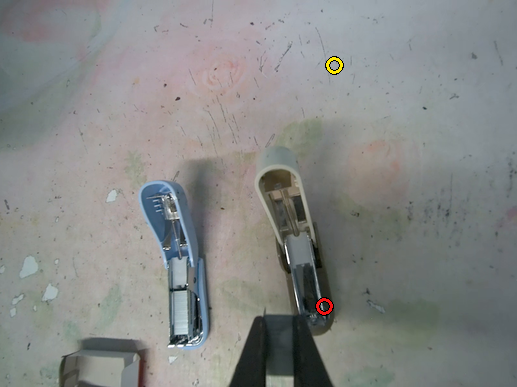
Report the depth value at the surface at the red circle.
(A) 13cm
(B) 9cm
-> (A)
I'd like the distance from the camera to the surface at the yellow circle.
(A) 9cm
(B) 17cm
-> (B)
